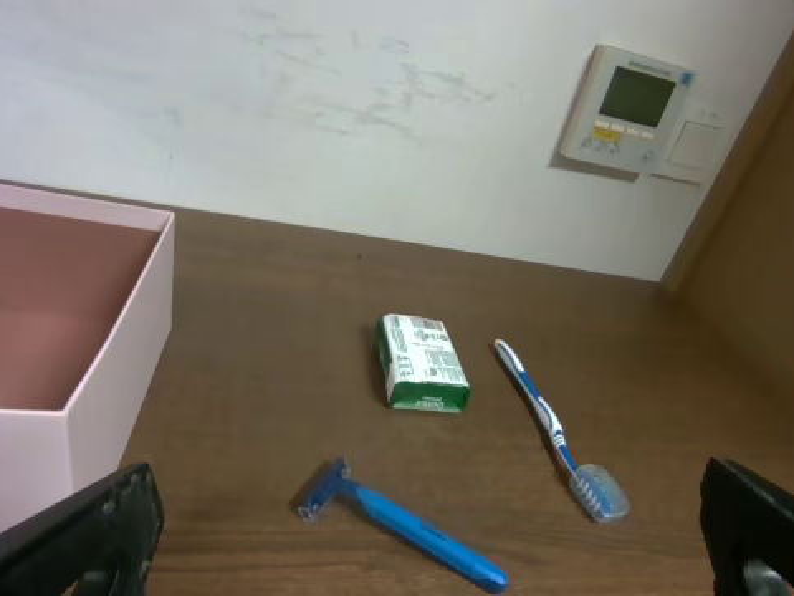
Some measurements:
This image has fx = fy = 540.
Input: How far sideways, vertically and forward or back is the blue handle @ [478, 570] from the tool tip?
Output: Right: 1.2 inches, then down: 6.8 inches, then forward: 4.8 inches
